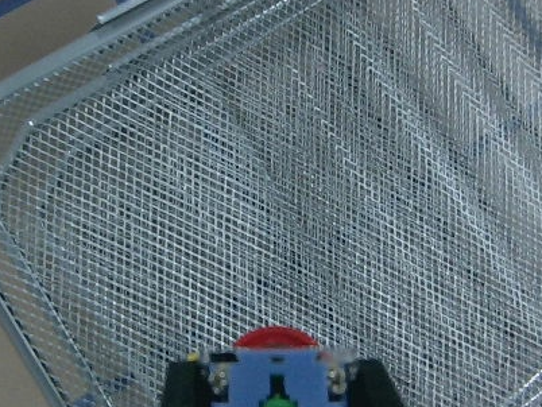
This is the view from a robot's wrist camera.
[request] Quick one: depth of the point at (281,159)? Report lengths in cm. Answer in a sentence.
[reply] Measured from the camera, the point at (281,159) is 35.8 cm away.
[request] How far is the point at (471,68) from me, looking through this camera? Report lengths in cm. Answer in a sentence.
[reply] Measured from the camera, the point at (471,68) is 38.3 cm away.
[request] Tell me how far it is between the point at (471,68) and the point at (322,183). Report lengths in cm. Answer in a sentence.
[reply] The vector from the point at (471,68) to the point at (322,183) has a length of 11.8 cm.
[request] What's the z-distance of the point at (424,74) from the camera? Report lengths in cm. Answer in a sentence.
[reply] In this image, the depth of the point at (424,74) is roughly 37.6 cm.
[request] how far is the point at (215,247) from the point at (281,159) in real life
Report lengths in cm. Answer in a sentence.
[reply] As the crow flies, the point at (281,159) to the point at (215,247) is 6.3 cm.
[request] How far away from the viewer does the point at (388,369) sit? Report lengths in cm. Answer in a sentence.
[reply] In this image, the depth of the point at (388,369) is roughly 36.1 cm.
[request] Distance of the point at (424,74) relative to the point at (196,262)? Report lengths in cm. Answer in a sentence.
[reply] The estimated distance from the point at (424,74) to the point at (196,262) is 17.5 cm.
